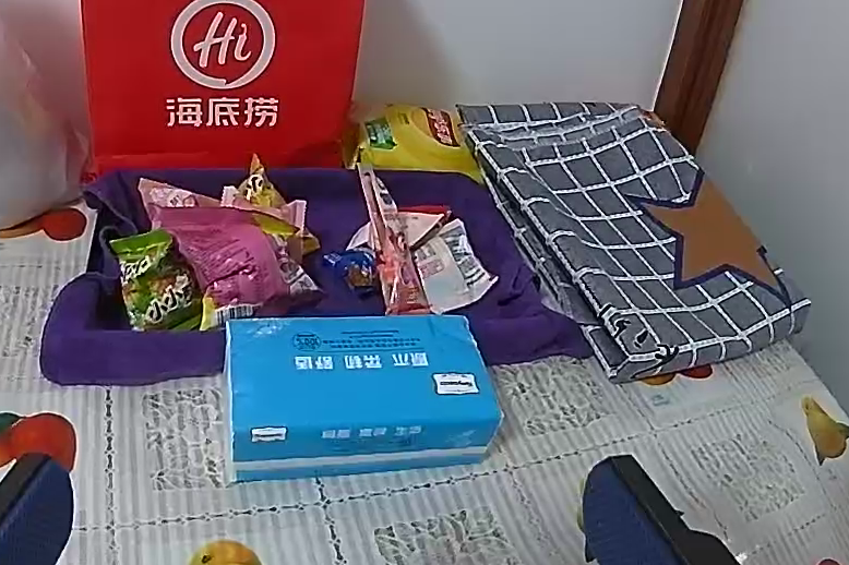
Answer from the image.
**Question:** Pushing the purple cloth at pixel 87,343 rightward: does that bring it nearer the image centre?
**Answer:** yes

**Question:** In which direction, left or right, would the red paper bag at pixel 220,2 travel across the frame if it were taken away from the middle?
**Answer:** left

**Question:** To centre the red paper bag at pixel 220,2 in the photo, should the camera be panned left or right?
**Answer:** left

